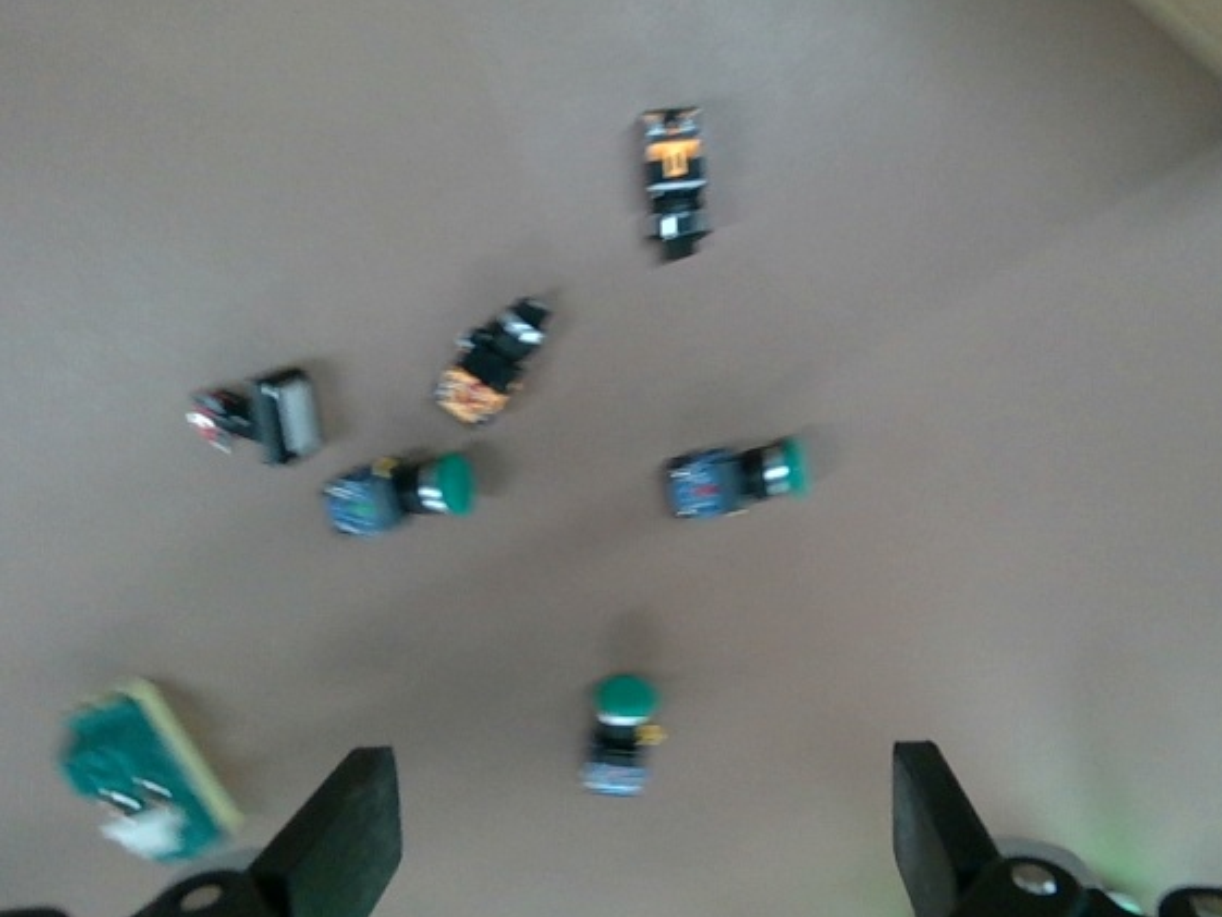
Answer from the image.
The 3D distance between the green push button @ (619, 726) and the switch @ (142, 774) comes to 11.6 in.
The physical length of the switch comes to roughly 4.8 in.
